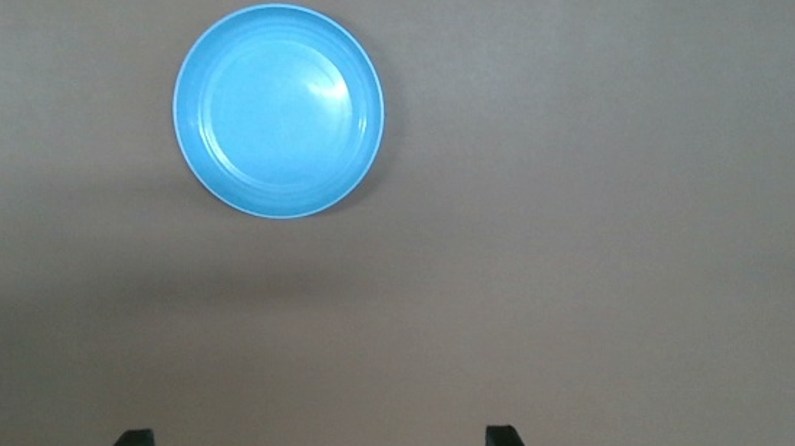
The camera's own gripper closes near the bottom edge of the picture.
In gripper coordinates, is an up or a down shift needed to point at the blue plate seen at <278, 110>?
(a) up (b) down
a
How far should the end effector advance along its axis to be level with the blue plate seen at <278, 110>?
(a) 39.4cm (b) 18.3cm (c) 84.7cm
a
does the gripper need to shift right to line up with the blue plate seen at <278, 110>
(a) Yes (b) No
b
